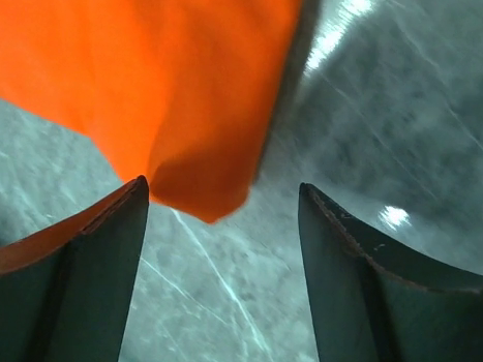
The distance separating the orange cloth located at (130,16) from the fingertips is 7.2 centimetres.
